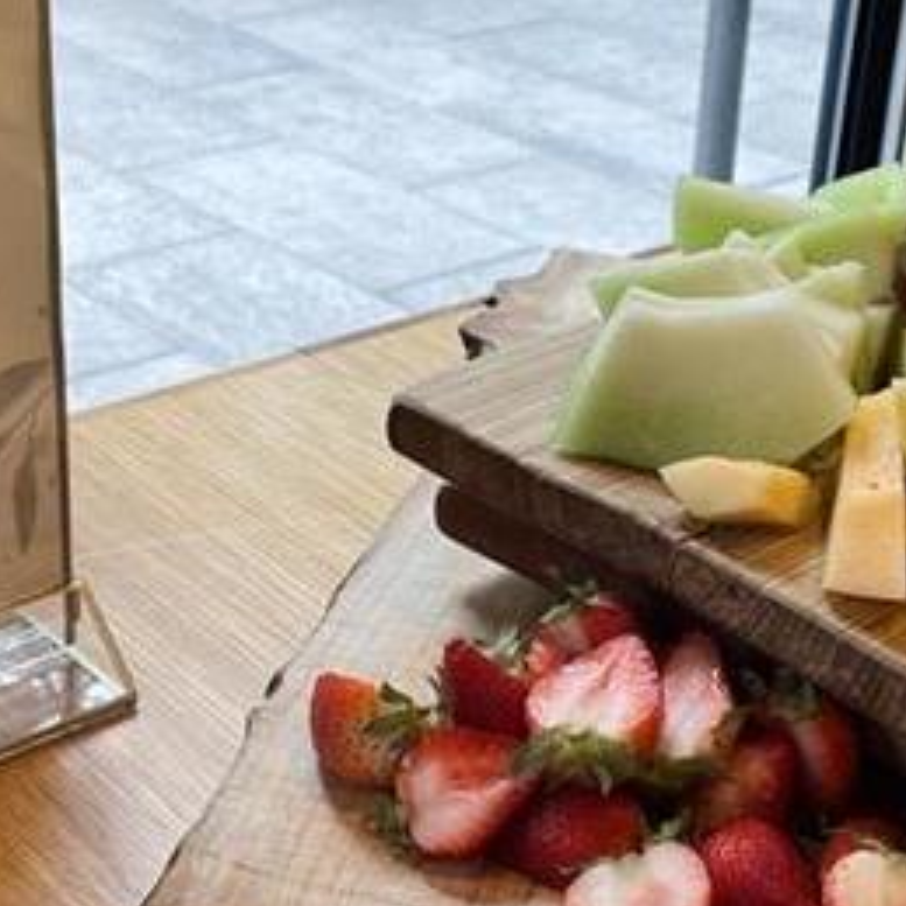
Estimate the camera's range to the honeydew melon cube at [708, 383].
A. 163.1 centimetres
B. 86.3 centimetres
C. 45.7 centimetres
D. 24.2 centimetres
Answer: B. 86.3 centimetres
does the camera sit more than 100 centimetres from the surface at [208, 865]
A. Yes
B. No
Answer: B. No
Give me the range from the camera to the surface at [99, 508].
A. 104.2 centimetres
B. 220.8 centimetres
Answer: A. 104.2 centimetres
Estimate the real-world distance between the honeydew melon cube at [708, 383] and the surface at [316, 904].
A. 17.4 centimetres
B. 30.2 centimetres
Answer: A. 17.4 centimetres
